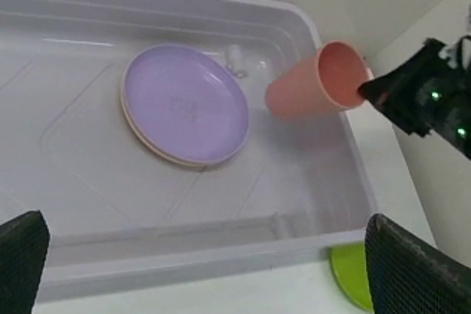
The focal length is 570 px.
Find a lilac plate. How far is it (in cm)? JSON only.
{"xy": [185, 105], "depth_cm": 83.4}
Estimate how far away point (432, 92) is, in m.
0.58
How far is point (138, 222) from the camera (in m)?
0.73
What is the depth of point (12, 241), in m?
0.12
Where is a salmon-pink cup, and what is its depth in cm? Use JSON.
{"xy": [322, 83], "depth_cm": 71.8}
